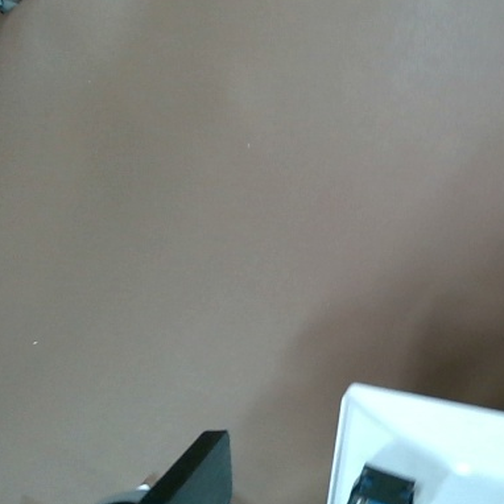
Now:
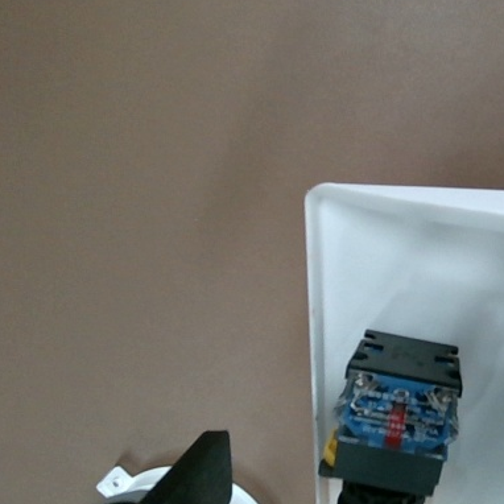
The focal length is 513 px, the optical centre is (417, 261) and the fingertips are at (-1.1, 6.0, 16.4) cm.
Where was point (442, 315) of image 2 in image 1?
[408, 461]
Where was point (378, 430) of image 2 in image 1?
out of view
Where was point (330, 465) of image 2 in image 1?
out of view
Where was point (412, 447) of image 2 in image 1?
out of view
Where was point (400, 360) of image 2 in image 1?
[381, 492]
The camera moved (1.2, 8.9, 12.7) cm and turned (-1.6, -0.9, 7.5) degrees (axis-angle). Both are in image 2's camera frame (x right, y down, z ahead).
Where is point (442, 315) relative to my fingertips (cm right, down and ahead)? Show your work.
In image 1: (408, 461)
Lens distortion: small
With the camera's turn undone = (408, 461) rotated by (1.6, 0.9, -7.5) degrees = (441, 444)
Parallax in y = 444 - 315 = 129 px
Pixels from centre = 444 - 261 = 183 px
Depth = (focal length · move down - pixels from centre · move ahead) / parallax = (513 · 8.9 - 183 · 12.7) / 129 = (4565.7 - 2324.1) / 129 = 2241.6 / 129 = 17.4 cm
Right of the camera = (x - centre x) · depth / focal length = (442 - 417) · 17.4 / 513 = 0.8 cm
Down from the camera = (y - centre y) · depth / focal length = (315 - 261) · 17.4 / 513 = 1.8 cm
Offset = (right, down, depth) - fingertips = (0.8, 1.8, 17.4) - (-1.1, 6.0, 16.4) = (1.9, -4.2, 1.0) cm
Between the fingers? no
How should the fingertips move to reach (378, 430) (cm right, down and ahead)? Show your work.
In image 1: out of view, so can't triangulate
Depth by eye ≈ 14.5 cm
Right of the camera = (x - centre x) · depth / focal length = (378 - 417) · 14.5 / 513 = -1.1 cm
Down from the camera = (y - centre y) · depth / focal length = (430 - 261) · 14.5 / 513 = 4.8 cm
Offset = (right, down, depth) - fingertips = (-1.1, 4.8, 14.5) - (-1.1, 6.0, 16.4) = (0.0, -1.2, -1.9) cm
Between the fingers? maybe
